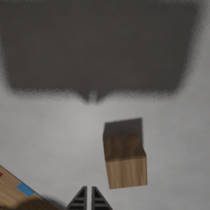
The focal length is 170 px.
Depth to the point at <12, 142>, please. approximately 18.0 centimetres
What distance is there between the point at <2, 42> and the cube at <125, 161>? approximately 14.6 centimetres
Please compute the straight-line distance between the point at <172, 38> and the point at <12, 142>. approximately 18.6 centimetres
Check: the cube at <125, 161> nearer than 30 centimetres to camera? yes
